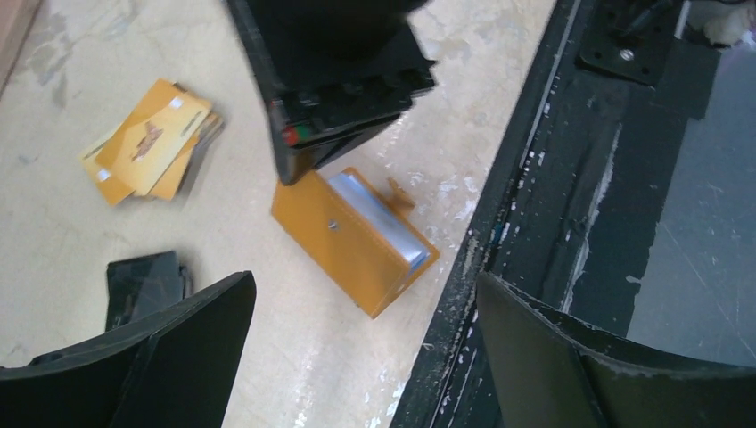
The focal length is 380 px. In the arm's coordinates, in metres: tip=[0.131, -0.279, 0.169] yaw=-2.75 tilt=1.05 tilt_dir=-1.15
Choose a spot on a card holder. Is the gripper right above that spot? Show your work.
Card holder: at (337, 236)
Going straight down, the gripper lands at: (374, 285)
Error right in the picture ≈ -0.022 m
Error up in the picture ≈ 0.028 m
Picture right, in the arm's axes = (cos(yaw), sin(yaw)) = (cos(-2.75), sin(-2.75)) = (-0.924, -0.382)
Picture up, in the arm's axes = (-sin(yaw), cos(yaw)) = (0.382, -0.924)
Move = error right * picture right + error up * picture up = -0.022 * (-0.924, -0.382) + 0.028 * (0.382, -0.924) = (0.031, -0.017) m
New position = tip + move = (0.131, -0.279) + (0.031, -0.017) = (0.162, -0.296) m
Length of the move = sqrt(0.031^2 + (-0.017)^2) = 0.035 m
Lined up (within 0.02 m)? 0.035 >= 0.02, so no
